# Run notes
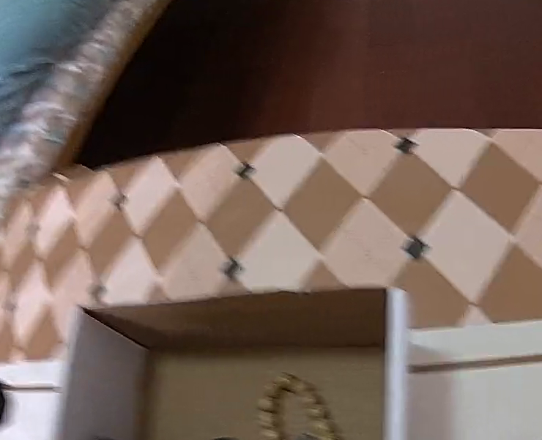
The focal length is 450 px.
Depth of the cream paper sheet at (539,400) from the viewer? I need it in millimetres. 192 mm
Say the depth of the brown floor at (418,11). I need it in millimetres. 1194 mm
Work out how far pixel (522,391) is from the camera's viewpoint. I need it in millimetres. 198 mm
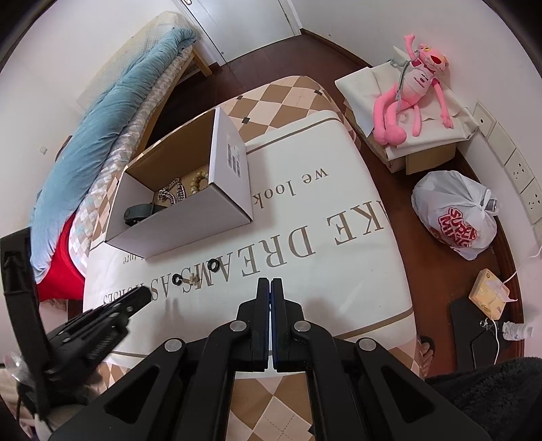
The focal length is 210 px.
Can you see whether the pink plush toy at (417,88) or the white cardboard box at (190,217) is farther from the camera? The pink plush toy
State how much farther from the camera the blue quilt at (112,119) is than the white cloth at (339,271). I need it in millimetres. 335 mm
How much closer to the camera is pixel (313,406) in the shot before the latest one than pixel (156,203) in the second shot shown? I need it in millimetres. 66 mm
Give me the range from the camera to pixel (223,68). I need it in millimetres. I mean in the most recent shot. 1620 mm
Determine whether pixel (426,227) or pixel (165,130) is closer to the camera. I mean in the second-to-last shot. Pixel (426,227)
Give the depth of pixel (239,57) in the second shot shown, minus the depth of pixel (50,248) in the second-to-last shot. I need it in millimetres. 1238 mm
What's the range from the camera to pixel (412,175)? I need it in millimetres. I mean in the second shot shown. 593 mm
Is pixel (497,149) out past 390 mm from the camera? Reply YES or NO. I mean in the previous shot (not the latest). NO
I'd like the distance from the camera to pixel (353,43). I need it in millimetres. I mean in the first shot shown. 1171 mm
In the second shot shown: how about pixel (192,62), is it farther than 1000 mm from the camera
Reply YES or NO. YES
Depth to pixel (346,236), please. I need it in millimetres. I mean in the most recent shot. 170 mm
